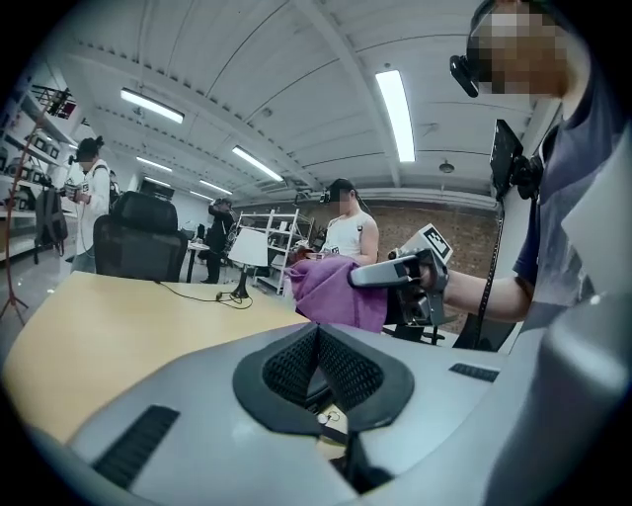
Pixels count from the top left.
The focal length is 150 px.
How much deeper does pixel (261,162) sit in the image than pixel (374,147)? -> 55 centimetres
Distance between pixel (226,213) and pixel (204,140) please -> 208 centimetres
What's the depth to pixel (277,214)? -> 386 centimetres
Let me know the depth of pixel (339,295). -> 19 centimetres
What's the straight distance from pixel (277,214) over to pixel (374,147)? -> 277 centimetres
